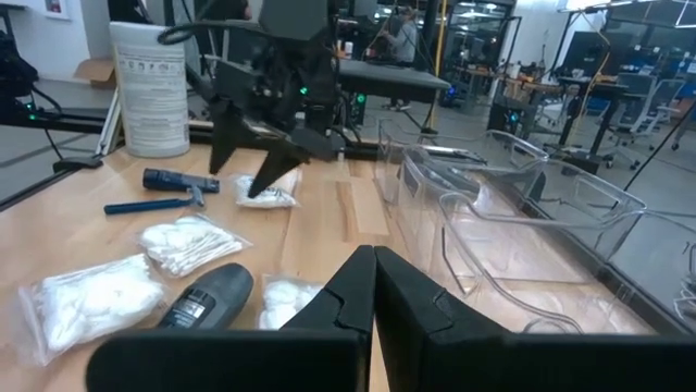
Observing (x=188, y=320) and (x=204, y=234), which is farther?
(x=204, y=234)

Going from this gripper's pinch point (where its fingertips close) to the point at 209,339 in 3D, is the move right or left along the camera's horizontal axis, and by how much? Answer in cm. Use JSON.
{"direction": "left", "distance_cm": 2.4}

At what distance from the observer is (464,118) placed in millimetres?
5520

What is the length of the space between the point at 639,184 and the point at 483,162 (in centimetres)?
428.3

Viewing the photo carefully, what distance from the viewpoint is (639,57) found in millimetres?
4460

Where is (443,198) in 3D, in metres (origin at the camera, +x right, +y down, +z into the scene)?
(0.091, 0.000, 0.326)

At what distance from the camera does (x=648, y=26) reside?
4400mm

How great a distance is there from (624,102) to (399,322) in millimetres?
5813

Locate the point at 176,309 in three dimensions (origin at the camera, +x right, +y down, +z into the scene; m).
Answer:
(-0.124, 0.082, 0.259)

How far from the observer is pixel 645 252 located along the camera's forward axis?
415 millimetres

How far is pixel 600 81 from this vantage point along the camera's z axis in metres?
4.220

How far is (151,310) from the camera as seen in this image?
287 mm

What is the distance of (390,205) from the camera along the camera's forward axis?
555mm

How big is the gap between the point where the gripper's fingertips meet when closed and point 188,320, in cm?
20.1

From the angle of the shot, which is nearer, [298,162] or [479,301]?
[479,301]

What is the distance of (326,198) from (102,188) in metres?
0.318

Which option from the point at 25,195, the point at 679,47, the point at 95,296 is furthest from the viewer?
the point at 679,47

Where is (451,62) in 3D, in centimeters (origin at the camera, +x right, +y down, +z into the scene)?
(163.3, -207.4, 536.8)

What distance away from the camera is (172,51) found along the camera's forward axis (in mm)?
570

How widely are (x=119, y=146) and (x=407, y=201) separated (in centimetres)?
54.2

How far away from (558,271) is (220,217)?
43.6cm

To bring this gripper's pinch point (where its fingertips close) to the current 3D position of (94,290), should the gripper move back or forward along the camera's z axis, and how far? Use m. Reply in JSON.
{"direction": "forward", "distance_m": 0.170}

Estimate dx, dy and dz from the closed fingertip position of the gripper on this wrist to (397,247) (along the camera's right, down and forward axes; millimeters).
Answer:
(55, 43, 335)

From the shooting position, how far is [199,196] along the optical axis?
18.92 inches

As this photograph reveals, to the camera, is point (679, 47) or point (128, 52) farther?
point (679, 47)

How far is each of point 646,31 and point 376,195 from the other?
5743 millimetres

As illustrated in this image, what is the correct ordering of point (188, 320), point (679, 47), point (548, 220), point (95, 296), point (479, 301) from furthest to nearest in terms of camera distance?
point (679, 47), point (548, 220), point (479, 301), point (95, 296), point (188, 320)
